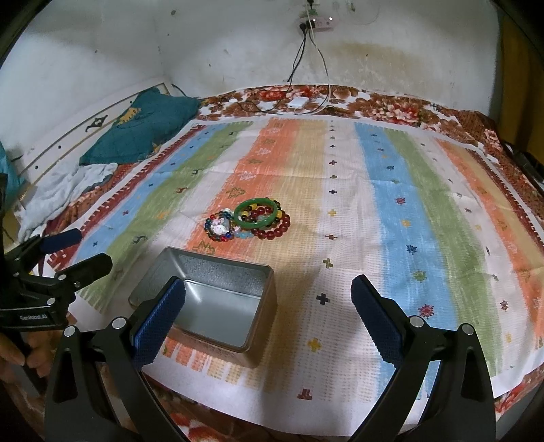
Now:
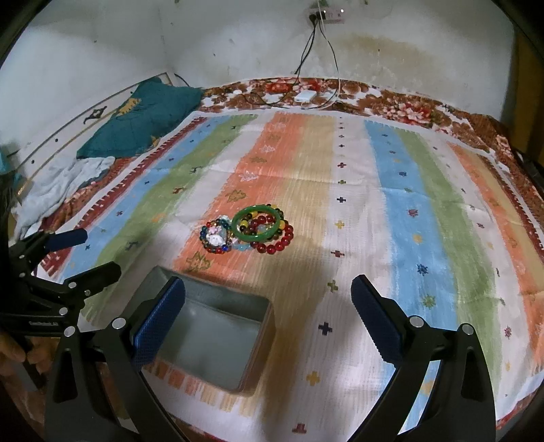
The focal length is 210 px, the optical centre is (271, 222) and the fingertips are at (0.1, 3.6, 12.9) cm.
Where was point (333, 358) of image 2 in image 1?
[332, 325]
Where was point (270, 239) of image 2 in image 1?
[269, 226]
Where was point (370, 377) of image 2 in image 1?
[369, 345]
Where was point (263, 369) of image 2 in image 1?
[267, 340]
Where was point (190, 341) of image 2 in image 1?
[196, 320]
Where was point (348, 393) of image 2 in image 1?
[349, 360]
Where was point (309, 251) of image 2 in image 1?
[304, 236]
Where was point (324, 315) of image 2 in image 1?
[321, 288]
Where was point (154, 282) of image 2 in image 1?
[162, 266]
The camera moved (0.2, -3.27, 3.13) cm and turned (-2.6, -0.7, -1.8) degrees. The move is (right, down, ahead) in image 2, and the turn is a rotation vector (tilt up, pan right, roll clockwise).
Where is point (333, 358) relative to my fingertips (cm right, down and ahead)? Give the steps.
In image 1: (332, 325)
Lens distortion: too large to triangulate
Estimated depth ~ 17.7 cm
Right of the camera ~ 6.5 cm
Down from the camera ~ 14.1 cm
Offset = (right, down, depth) - fingertips = (6.5, 14.1, 17.7) - (0.1, 3.6, 12.9) = (6.4, 10.5, 4.8) cm
Between the fingers? no
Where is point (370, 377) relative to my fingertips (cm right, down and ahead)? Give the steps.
In image 1: (369, 345)
Lens distortion: too large to triangulate
Estimated depth ~ 15.6 cm
Right of the camera ~ 10.4 cm
Down from the camera ~ 16.3 cm
Offset = (right, down, depth) - fingertips = (10.4, 16.3, 15.6) - (0.1, 3.6, 12.9) = (10.3, 12.7, 2.7) cm
Between the fingers? no
